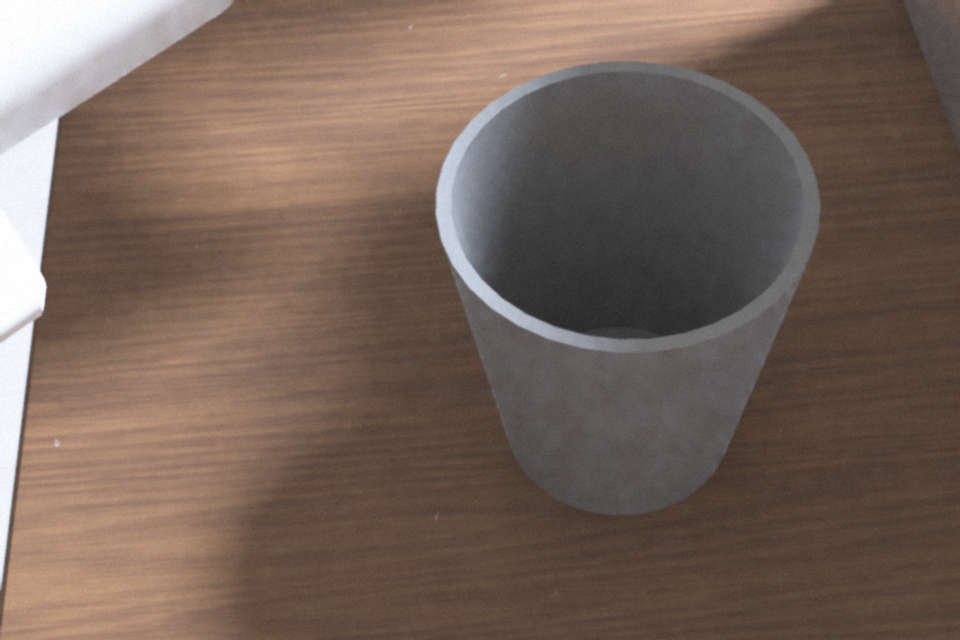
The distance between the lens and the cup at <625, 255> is 15.3 inches.
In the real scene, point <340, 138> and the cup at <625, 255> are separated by 4.0 inches, point to point.
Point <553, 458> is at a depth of 14.2 inches.
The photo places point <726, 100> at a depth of 13.7 inches.
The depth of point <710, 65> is 18.2 inches.
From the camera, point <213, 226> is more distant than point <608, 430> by 3.8 inches.
